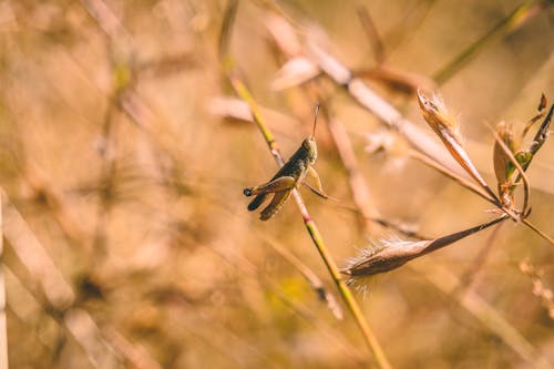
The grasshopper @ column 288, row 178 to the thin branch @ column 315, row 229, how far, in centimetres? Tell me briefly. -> Roughly 1.3 cm in a straight line.
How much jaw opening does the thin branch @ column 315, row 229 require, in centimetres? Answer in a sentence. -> It measures about 0.2 cm.
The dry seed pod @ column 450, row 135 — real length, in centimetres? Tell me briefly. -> Best guess, 2.3 cm.
